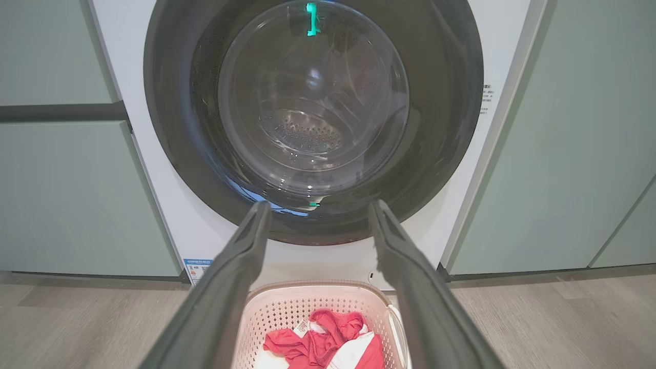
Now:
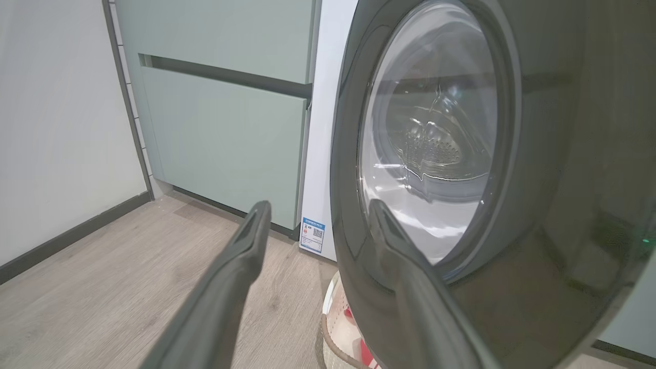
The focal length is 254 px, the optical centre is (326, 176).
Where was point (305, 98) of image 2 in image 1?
[122, 120]
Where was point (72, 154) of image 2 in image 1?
out of view
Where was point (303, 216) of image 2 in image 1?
[183, 258]
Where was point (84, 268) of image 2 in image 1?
out of view
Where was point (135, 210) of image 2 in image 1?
out of view
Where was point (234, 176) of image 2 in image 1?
[74, 238]
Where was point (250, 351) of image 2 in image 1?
out of view
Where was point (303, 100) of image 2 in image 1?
[120, 123]
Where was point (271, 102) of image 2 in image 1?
[79, 135]
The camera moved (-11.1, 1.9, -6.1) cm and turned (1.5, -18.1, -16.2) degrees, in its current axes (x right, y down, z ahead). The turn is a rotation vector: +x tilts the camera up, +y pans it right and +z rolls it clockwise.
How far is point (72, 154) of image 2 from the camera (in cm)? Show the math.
In image 1: out of view, so can't triangulate
Estimated depth: about 66.8 cm
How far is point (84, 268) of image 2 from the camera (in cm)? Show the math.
In image 1: out of view, so can't triangulate
Estimated depth: about 66.2 cm
